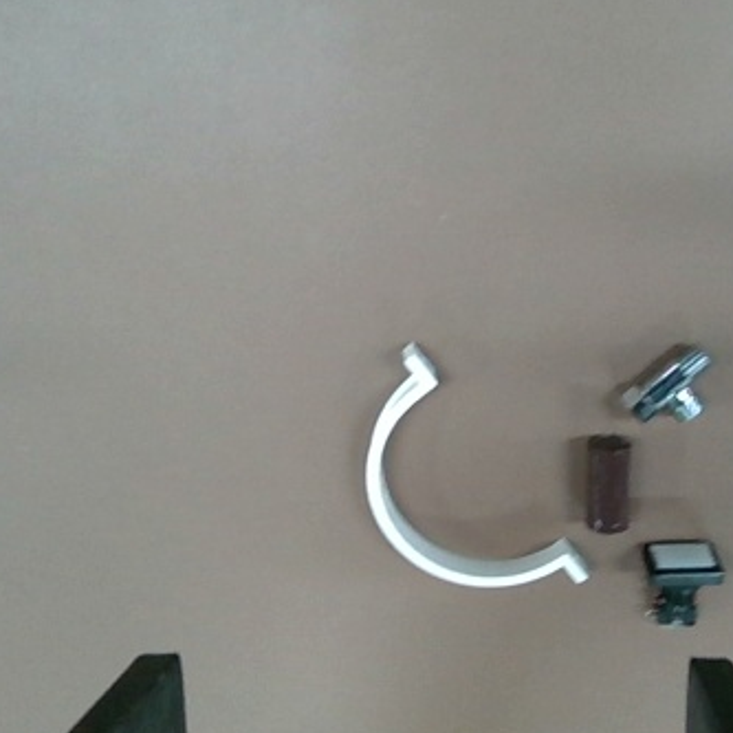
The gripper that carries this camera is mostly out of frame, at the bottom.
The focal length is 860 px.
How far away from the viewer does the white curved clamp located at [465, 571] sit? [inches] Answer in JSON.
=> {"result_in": 23.2}
